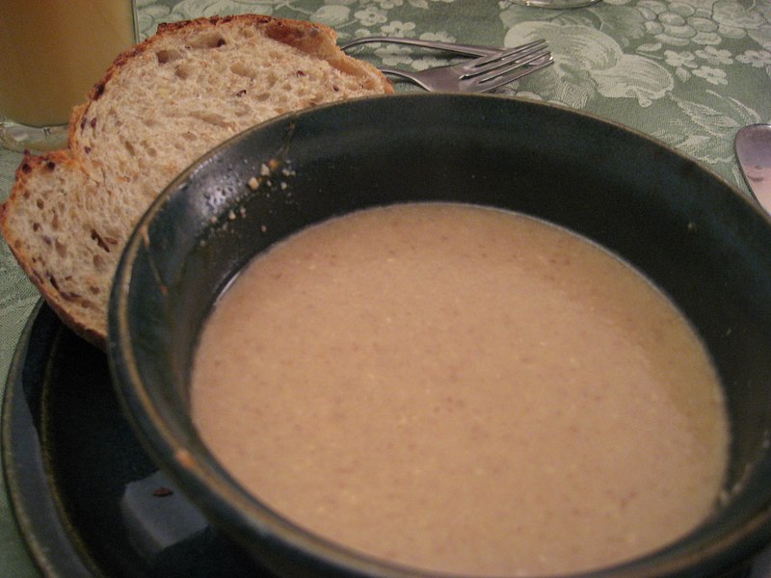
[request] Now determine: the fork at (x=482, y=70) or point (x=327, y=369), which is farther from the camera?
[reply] fork at (x=482, y=70)
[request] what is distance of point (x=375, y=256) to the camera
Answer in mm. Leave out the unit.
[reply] 430
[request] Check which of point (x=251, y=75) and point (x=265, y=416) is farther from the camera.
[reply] point (x=251, y=75)
